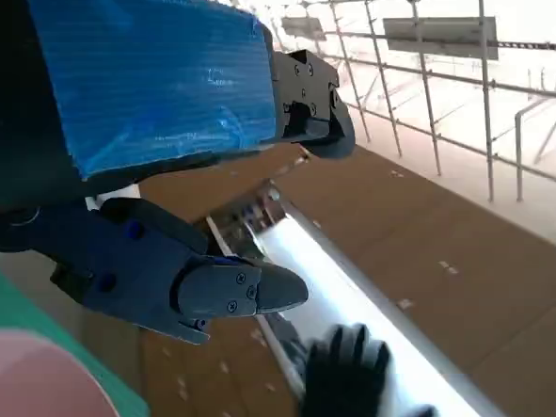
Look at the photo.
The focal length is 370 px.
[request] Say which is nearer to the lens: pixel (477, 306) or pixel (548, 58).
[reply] Pixel (477, 306)
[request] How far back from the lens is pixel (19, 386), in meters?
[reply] Approx. 0.28 m
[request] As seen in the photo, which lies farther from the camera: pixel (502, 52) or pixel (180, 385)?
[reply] Pixel (502, 52)
